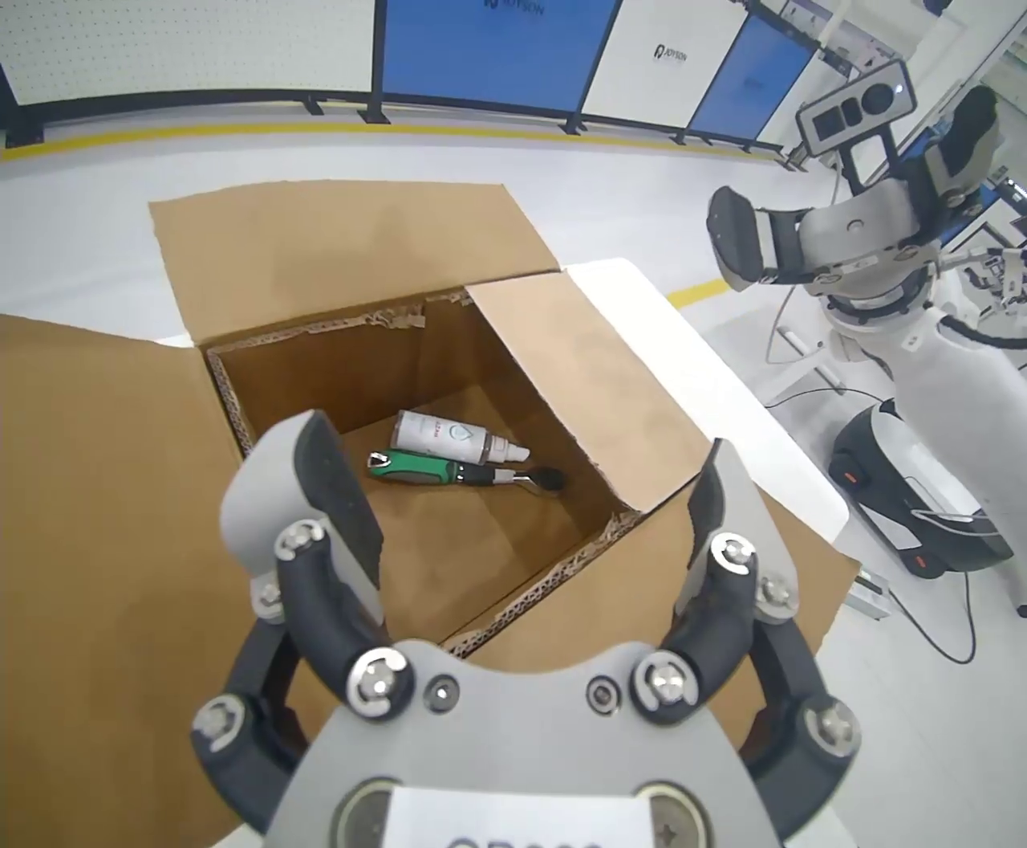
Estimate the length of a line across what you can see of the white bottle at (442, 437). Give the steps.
Actual span ≈ 13.9 cm
Edges: (395, 428), (529, 455)
Span in the image = √((529 − 395)² + (455 − 428)²) = 137 px
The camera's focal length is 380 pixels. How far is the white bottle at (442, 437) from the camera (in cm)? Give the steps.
Distance from the camera = focal length × actual span ÷ span in the image = 380 × 13.9 ÷ 137 = 38.6 cm
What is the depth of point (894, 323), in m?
0.25
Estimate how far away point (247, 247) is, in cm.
25.4
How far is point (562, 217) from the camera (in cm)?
217.6
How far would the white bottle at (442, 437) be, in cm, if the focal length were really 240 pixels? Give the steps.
Distance from the camera = focal length × actual span ÷ span in the image = 240 × 13.9 ÷ 137 = 24.4 cm
